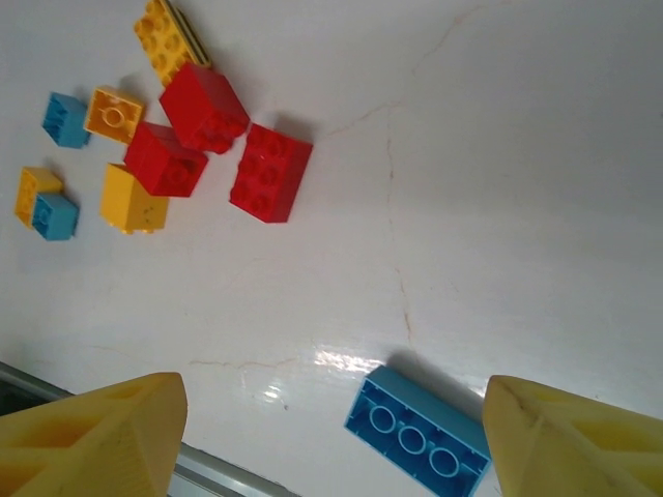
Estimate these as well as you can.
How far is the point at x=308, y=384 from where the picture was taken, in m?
Approximately 0.241 m.

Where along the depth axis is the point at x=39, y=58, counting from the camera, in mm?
374 mm, roughly.

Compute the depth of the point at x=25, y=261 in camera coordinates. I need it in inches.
Its depth is about 16.4 in.

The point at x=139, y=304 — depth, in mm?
Roughly 321 mm from the viewpoint.

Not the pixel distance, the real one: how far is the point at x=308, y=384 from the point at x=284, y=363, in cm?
Estimated: 2.0 cm.

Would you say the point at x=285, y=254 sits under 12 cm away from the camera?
No.

